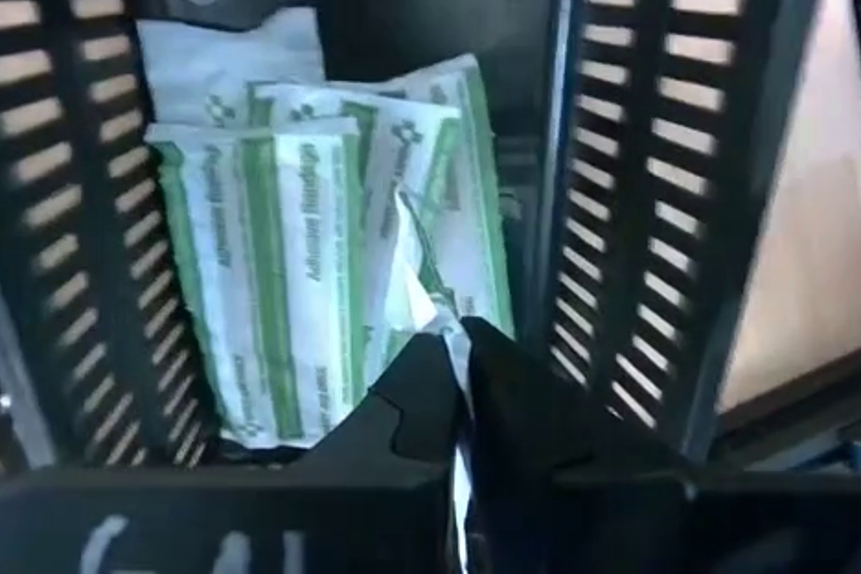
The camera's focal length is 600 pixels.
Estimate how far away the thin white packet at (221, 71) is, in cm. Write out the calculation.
Real span: about 3.4 cm
Endpoints: (148, 78), (323, 63)
Apparent span = sqrt((323 - 148)^2 + (78 - 63)^2) = 176 px
Distance = focal length * real span / apparent span = 600 * 3.4 / 176 = 11.6 cm
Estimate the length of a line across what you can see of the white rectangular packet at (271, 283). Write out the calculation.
Real span: about 4.0 cm
Endpoints: (182, 286), (360, 281)
Apparent span = sqrt((360 - 182)^2 + (286 - 281)^2) = 178 px
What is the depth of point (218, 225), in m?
0.125
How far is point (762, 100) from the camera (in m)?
0.094
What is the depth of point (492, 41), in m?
0.127
